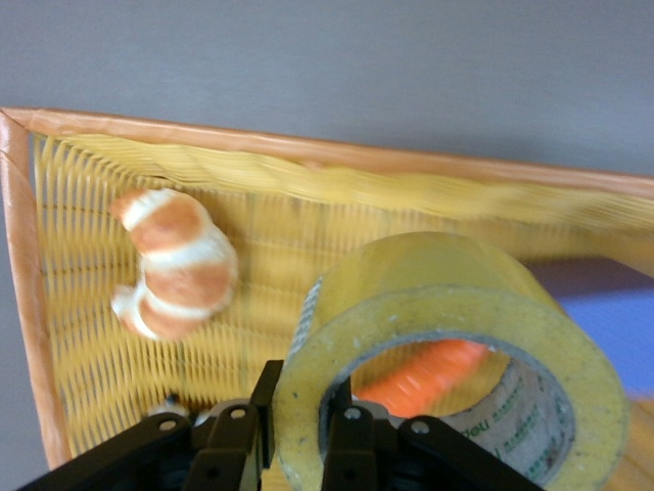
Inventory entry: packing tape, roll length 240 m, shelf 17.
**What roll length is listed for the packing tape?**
The listed roll length is 240 m.

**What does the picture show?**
It shows a black gripper holding a roll of tape over a yellow woven basket that has a croissant in it.

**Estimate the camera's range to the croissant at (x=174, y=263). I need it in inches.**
~8.8 inches

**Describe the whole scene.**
A yellow woven basket with a light brown rim sits on a grey surface, with a striped croissant lying inside it. A black gripper holds a large roll of clear, yellowish tape in the foreground, and an orange object shows through the middle of the roll. Part of a blue object is visible at the right edge.

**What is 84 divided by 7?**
84 divided by 7 is 12.

